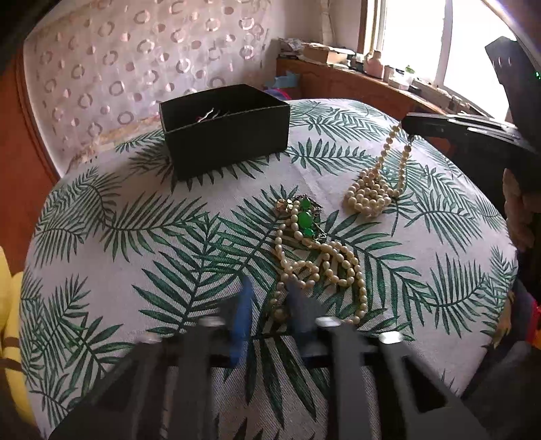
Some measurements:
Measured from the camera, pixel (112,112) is 1.23 m away.
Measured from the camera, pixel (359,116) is 0.32 m away.
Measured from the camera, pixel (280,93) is 1.22 m away.
